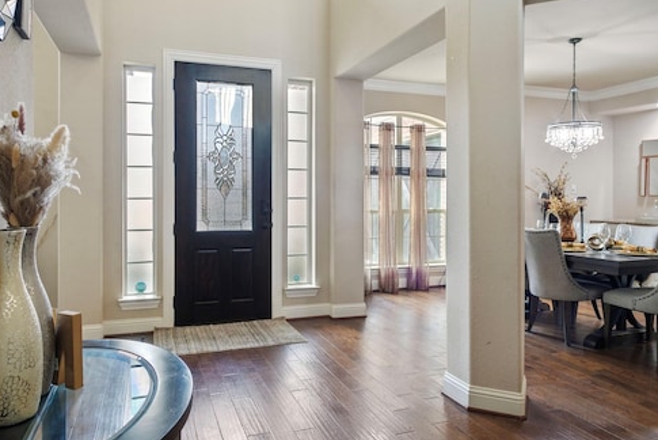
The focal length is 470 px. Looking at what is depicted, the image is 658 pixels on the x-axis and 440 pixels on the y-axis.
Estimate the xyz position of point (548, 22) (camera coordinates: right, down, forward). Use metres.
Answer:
(1.92, -1.72, 4.03)

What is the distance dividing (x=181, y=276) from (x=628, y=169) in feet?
20.9

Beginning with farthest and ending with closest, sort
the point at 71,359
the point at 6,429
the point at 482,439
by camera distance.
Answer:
1. the point at 482,439
2. the point at 71,359
3. the point at 6,429

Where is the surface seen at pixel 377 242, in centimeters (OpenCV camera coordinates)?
(65, 29, 633)

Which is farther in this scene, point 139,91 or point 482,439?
point 139,91

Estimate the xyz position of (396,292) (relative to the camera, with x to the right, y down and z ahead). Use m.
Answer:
(0.88, 0.93, 6.17)

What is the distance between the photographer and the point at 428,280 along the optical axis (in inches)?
254

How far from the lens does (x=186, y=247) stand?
14.6ft

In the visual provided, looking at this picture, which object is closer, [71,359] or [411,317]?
[71,359]

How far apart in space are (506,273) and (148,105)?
3429 mm

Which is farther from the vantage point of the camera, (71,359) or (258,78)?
(258,78)

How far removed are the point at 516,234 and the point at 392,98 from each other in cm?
393

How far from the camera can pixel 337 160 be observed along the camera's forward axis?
15.7 ft

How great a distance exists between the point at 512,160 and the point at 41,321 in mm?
2378

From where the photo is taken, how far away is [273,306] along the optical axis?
15.6ft

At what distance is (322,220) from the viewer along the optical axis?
4906mm

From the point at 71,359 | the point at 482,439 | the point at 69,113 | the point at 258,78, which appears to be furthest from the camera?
the point at 258,78

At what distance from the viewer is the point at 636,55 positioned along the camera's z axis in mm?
4981

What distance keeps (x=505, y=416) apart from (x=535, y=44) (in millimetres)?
3610

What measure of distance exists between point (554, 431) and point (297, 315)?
2.74 meters

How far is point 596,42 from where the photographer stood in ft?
15.0

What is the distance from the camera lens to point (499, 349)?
2761 millimetres

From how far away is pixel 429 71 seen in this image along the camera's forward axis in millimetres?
5624
